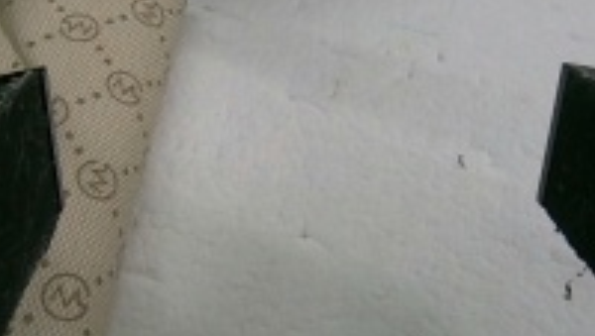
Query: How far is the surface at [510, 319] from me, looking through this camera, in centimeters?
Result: 13.6 centimeters.
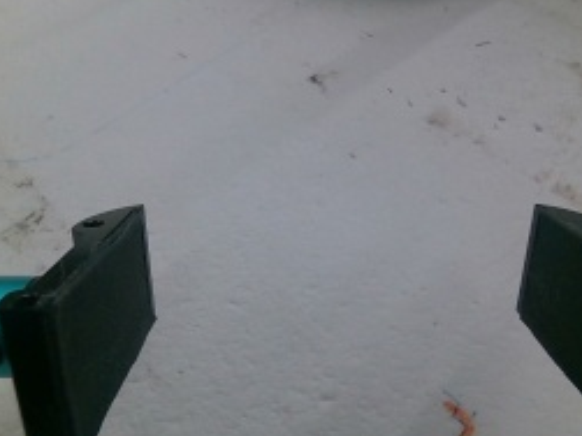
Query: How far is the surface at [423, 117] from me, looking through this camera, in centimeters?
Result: 19.8 centimeters.
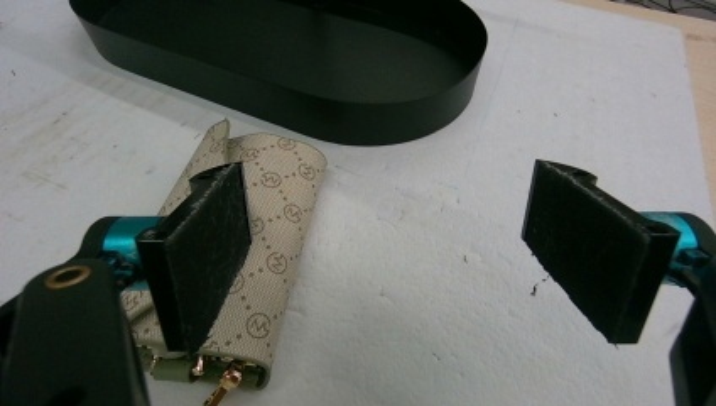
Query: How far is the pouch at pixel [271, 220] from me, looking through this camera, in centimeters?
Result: 14.9 centimeters.
